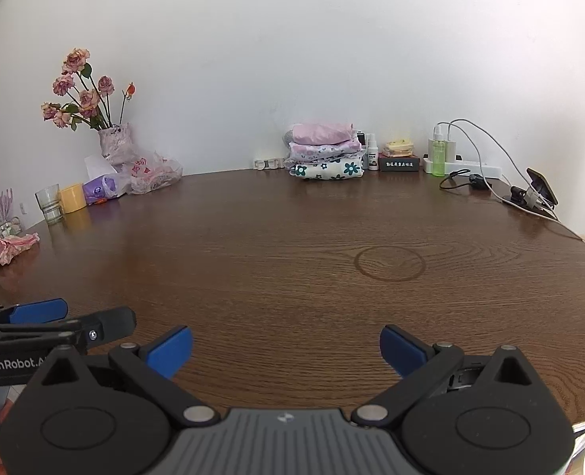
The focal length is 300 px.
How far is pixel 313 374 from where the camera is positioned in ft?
0.592

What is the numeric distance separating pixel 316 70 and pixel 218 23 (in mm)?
366

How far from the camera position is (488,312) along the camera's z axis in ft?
0.686

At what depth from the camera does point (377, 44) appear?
68.1 cm

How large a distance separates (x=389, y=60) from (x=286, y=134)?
14.62 inches

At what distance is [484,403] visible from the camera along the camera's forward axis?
0.161 ft

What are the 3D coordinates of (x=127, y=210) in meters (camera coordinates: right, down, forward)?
(-0.399, -0.071, 0.637)

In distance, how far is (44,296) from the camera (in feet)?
0.975

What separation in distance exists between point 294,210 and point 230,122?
1.785 feet

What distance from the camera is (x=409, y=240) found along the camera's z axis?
0.349m

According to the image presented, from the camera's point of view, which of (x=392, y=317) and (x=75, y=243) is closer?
(x=392, y=317)

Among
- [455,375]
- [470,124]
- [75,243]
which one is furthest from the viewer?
[470,124]

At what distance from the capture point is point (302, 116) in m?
0.824

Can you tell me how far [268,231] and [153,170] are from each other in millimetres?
694

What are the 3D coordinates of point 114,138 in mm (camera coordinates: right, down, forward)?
(-633, -368, 886)

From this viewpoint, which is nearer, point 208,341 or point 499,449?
point 499,449

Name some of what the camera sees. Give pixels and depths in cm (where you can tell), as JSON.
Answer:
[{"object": "white power strip", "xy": [472, 168]}, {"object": "glass tumbler", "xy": [50, 205]}, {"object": "yellow cup", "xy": [72, 199], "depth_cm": 74.7}, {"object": "purple packet", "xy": [100, 187], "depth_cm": 77.0}, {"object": "brown wooden table", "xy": [286, 233], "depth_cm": 40.4}, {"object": "crumpled plastic bag", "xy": [151, 173], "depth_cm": 81.8}]

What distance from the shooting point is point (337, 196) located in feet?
1.783
